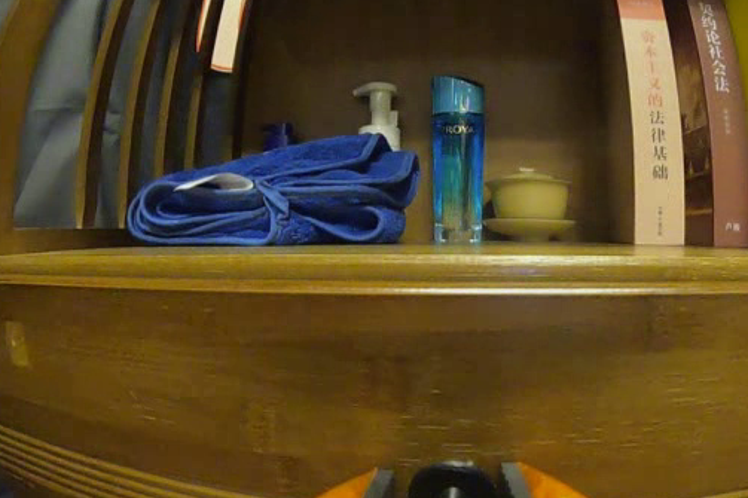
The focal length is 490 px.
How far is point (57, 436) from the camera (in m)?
0.159
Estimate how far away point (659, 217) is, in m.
0.334
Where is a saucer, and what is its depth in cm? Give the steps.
Pixel: (519, 226)
Edge pixels: (486, 228), (567, 230)
Span in pixels = √((567 - 486)² + (230 - 228)²) = 81 px
Actual span ≈ 7.6 cm
Distance from the camera = focal length · actual span / span in pixels = 490 · 7.6 / 81 = 46.0 cm
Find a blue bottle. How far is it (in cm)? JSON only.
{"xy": [452, 92], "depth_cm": 43.7}
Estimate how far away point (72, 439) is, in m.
0.158
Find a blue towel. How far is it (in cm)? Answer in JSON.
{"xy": [327, 189], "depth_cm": 26.8}
